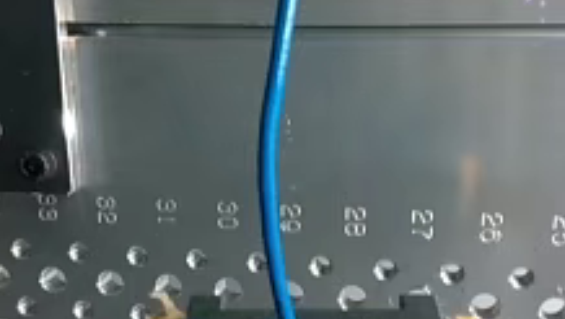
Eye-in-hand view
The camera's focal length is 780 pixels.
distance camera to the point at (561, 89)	9 inches
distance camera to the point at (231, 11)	9 inches
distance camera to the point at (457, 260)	9 inches
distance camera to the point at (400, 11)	9 inches
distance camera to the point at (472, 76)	9 inches
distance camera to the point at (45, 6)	9 inches
